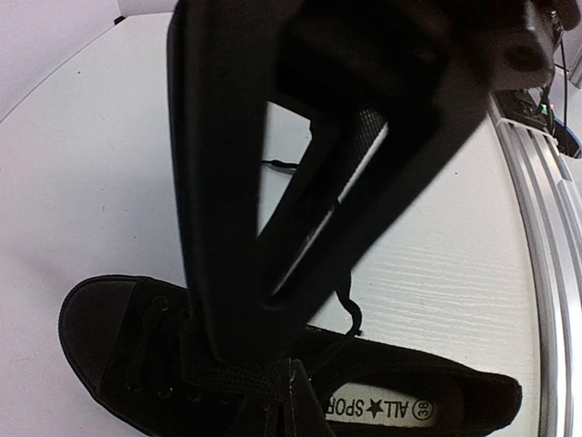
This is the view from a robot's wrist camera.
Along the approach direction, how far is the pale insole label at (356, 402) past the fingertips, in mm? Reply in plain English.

For the fingertips to be even with the pale insole label at (356, 402), the arm must advance 22 mm.

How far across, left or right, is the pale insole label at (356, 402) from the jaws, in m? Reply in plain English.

Compared with the fingertips, the pale insole label at (356, 402) sits off to the side by 0.039 m to the right.

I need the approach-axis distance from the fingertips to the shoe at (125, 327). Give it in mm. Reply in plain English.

In the pointing direction, the distance still to close between the jaws and the shoe at (125, 327) is 38 mm.

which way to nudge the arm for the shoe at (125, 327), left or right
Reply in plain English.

Aligning the TCP with the shoe at (125, 327) requires a shift to the left.

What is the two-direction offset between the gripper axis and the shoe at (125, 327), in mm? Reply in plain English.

The sideways and vertical offset from the gripper's axis to the shoe at (125, 327) is 83 mm to the left and 27 mm down.

